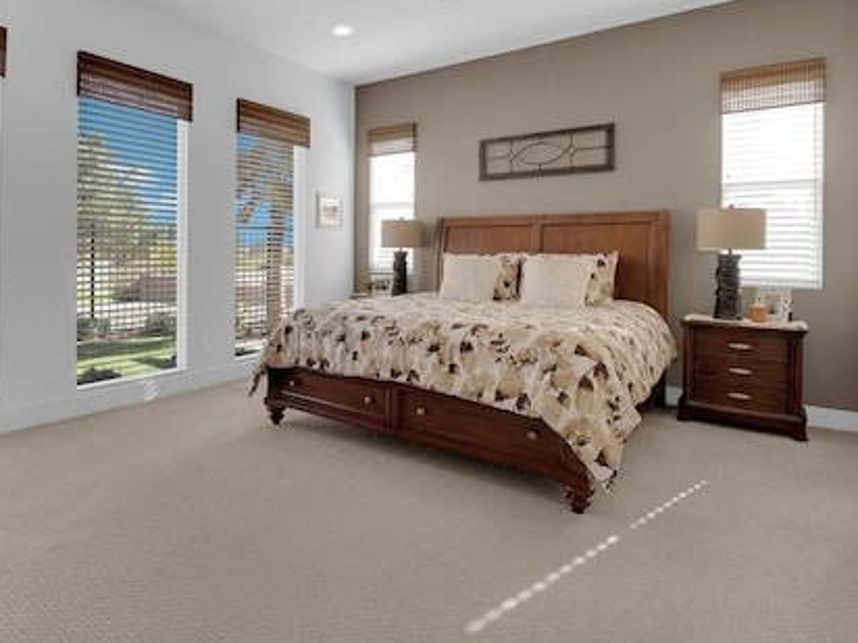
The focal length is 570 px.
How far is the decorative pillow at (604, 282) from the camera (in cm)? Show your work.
Edge pixels: (605, 253), (599, 305)
Actual size ≈ 37.9 cm
Apparent size = √((605 − 599)² + (305 − 253)²) = 52 px
Distance from the camera = focal length × actual size ÷ apparent size = 570 × 37.9 ÷ 52 = 415.4 cm
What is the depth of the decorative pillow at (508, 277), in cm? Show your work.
Edge pixels: (513, 253), (507, 301)
Actual size ≈ 37.9 cm
Apparent size = √((513 − 507)² + (301 − 253)²) = 48 px
Distance from the camera = focal length × actual size ÷ apparent size = 570 × 37.9 ÷ 48 = 450.1 cm
